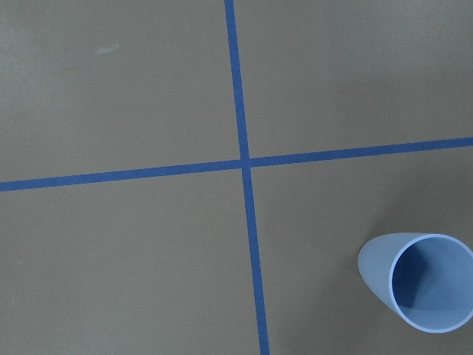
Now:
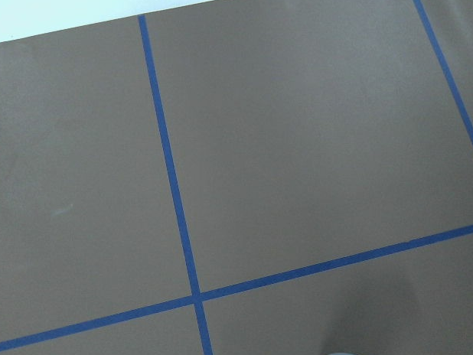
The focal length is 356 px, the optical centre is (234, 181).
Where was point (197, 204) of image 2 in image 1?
[256, 64]
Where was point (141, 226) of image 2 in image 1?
[193, 80]
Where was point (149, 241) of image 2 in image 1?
[200, 97]
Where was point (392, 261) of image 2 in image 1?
[456, 153]
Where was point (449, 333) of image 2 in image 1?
out of view
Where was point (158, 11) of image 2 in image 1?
out of view
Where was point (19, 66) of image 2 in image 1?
out of view
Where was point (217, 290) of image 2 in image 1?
[268, 157]
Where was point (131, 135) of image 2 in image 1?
out of view
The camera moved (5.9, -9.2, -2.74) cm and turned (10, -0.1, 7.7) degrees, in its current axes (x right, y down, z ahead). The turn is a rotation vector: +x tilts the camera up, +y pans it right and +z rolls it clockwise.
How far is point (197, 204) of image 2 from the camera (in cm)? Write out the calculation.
In image 1: (256, 64)
Lens distortion: small
With the camera's turn undone = (256, 64) rotated by (-10, 0.1, -7.7) degrees = (245, 128)
Disparity in y = 128 - 204 = -76 px
Pixels from centre = 128 - 181 = -53 px
Depth = (focal length * move down - pixels from centre * move ahead) / disparity = (356 * (-9.2) - (-53) * (-2.74)) / (-76) = (-3275.2 - 145.22) / (-76) = -3420.42 / (-76) = 45.0 cm
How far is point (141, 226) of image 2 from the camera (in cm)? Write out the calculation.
In image 1: (193, 80)
Lens distortion: small
With the camera's turn undone = (193, 80) rotated by (-10, 0.1, -7.7) degrees = (186, 151)
Disparity in y = 151 - 226 = -75 px
Pixels from centre = 151 - 181 = -30 px
Depth = (focal length * move down - pixels from centre * move ahead) / disparity = (356 * (-9.2) - (-30) * (-2.74)) / (-75) = (-3275.2 - 82.2) / (-75) = -3357.4 / (-75) = 44.8 cm
